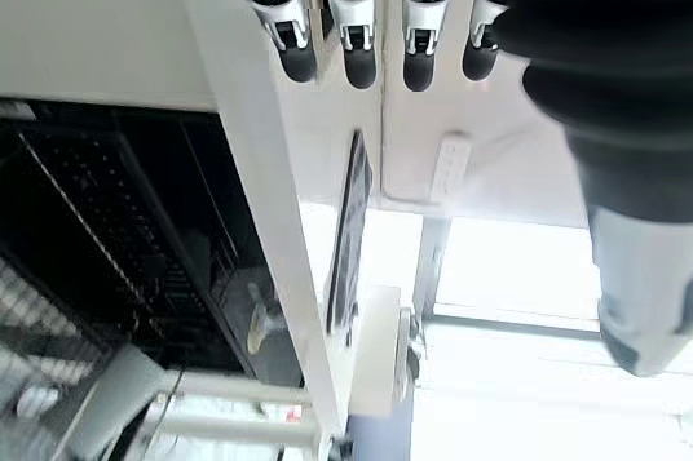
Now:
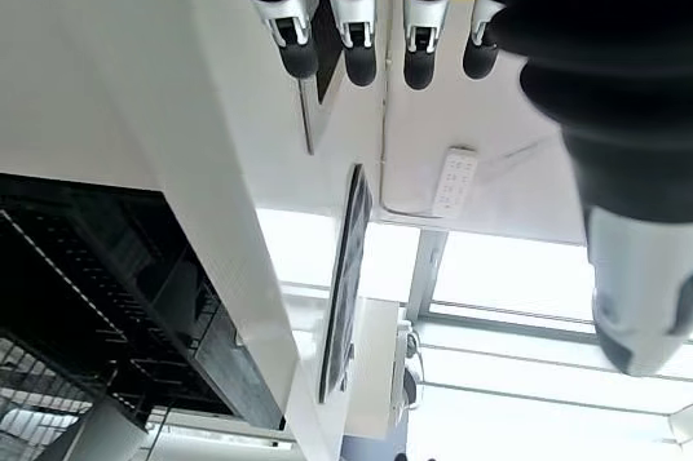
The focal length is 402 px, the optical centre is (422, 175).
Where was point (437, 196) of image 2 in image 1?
[435, 182]
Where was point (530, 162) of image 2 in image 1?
[523, 143]
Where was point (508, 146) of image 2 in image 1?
[501, 128]
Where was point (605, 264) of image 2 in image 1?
on the gripper
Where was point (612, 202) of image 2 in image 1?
on the gripper
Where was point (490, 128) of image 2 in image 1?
[483, 110]
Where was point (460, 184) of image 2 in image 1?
[457, 167]
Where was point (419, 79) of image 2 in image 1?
on the gripper
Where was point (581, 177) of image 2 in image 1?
on the gripper
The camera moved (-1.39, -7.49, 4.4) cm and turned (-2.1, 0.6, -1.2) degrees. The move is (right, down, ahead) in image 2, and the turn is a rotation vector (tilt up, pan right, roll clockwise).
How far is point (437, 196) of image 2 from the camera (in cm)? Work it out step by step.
Match in image 1: (435, 182)
Lens distortion: small
Corrected for the turn = (435, 182) rotated by (2.1, -0.6, 1.2) degrees = (431, 167)
Shift in y = 167 - 196 = -29 px
Pixels from centre = 167 - 175 = -8 px
Depth = (focal length × move down - pixels from centre × move ahead) / shift = (402 × (-7.49) - (-8) × 4.4) / (-29) = (-3010.98 - (-35.2)) / (-29) = -2975.78 / (-29) = 102.6 cm
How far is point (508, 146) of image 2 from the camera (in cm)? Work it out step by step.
Match in image 1: (501, 128)
Lens distortion: small
Corrected for the turn = (501, 128) rotated by (2.1, -0.6, 1.2) degrees = (498, 115)
Shift in y = 115 - 146 = -31 px
Pixels from centre = 115 - 175 = -60 px
Depth = (focal length × move down - pixels from centre × move ahead) / shift = (402 × (-7.49) - (-60) × 4.4) / (-31) = (-3010.98 - (-264)) / (-31) = -2746.98 / (-31) = 88.6 cm
